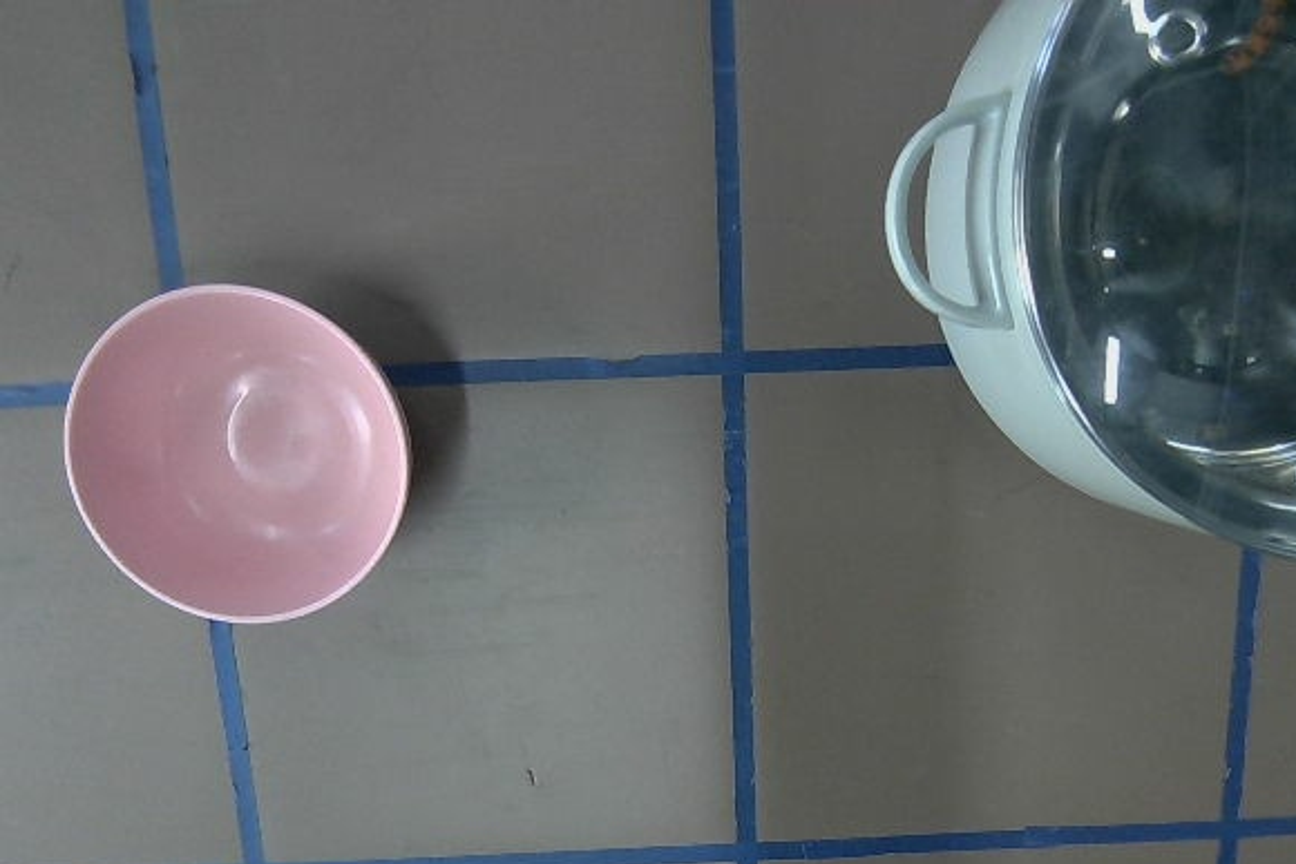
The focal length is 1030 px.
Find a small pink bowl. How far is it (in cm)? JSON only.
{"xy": [235, 436], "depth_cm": 45.2}
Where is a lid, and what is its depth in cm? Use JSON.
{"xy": [1223, 344], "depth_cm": 41.5}
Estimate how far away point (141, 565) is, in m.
0.419
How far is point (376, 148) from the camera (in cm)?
43.7
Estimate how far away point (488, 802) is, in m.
0.500
